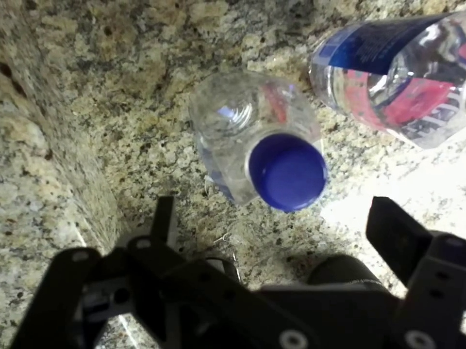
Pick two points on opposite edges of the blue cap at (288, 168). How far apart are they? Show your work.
Physical span ≈ 3.0 cm
Opposite edges: (264, 200), (309, 143)
Span in the image = sqrt((309 - 264)^2 + (200 - 143)^2) = 73 px
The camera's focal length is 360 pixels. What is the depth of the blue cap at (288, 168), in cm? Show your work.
Distance = focal length * physical span / span in the image = 360 * 3.0 / 73 = 14.8 cm
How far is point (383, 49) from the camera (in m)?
0.20
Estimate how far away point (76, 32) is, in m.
0.28
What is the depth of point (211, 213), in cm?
34.6
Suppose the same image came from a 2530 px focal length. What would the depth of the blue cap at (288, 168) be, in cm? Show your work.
Distance = focal length * physical span / span in the image = 2530 * 3.0 / 73 = 104.0 cm
